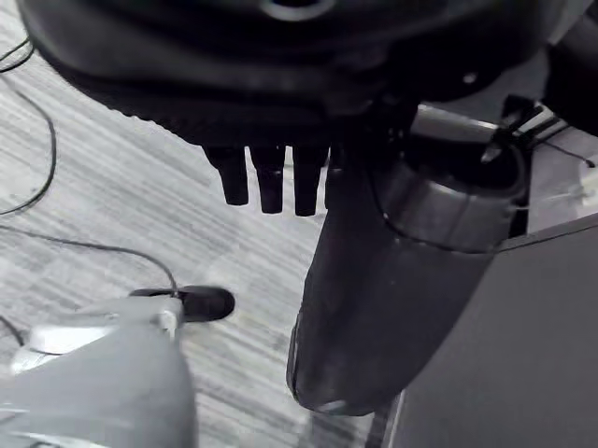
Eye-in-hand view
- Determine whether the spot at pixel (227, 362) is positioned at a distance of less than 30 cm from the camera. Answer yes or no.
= no
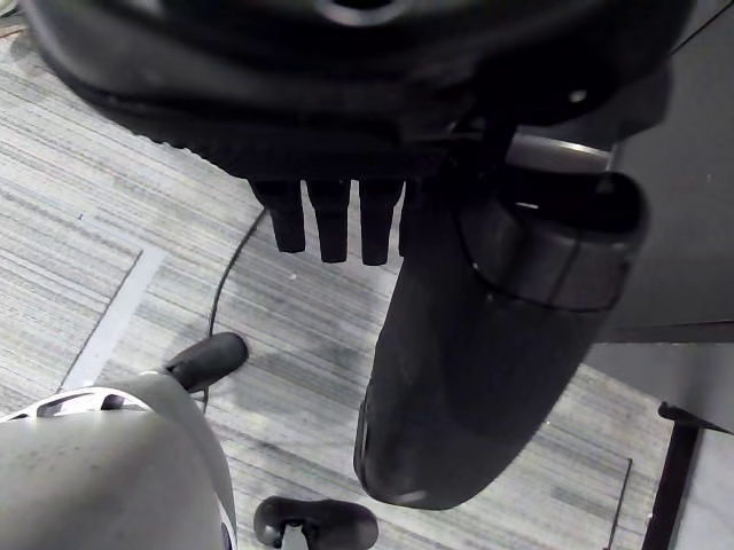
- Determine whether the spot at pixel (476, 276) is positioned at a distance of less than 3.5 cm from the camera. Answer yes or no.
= no
